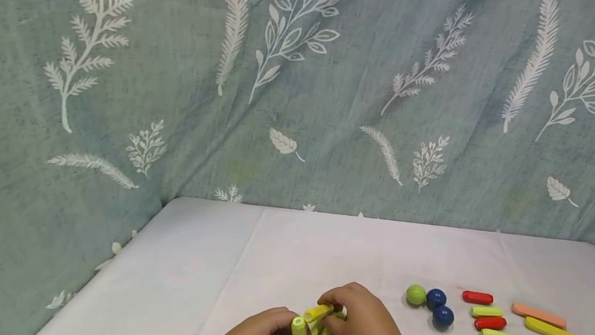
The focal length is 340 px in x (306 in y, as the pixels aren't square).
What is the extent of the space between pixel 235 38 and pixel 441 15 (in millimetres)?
364

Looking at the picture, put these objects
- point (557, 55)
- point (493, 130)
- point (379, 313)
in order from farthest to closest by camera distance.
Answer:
point (493, 130)
point (557, 55)
point (379, 313)

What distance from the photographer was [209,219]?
2.675ft

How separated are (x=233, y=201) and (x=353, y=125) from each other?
367 millimetres

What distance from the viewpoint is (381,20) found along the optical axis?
58.9 cm

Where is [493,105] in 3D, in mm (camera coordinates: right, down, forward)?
(385, -135, 608)

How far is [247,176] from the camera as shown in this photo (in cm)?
82.6

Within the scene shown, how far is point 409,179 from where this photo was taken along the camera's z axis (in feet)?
2.42

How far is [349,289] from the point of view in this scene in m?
0.52

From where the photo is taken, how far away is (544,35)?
530 mm

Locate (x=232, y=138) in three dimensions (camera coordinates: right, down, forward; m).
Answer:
(-0.139, -0.073, 0.795)

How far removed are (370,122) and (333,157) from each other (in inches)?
4.85

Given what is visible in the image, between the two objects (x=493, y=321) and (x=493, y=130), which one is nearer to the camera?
(x=493, y=321)

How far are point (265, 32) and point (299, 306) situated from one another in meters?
0.53

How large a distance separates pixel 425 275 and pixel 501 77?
0.45 metres

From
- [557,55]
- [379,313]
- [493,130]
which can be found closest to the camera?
[379,313]

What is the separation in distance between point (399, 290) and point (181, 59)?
58.3cm

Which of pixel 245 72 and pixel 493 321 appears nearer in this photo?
pixel 493 321

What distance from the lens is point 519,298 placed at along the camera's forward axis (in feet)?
1.90

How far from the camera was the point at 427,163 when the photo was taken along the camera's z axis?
2.312ft

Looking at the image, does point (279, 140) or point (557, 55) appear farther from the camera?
point (279, 140)

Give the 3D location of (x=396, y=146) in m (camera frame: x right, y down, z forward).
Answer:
(0.213, -0.049, 0.712)

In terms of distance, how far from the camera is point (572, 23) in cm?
50.8
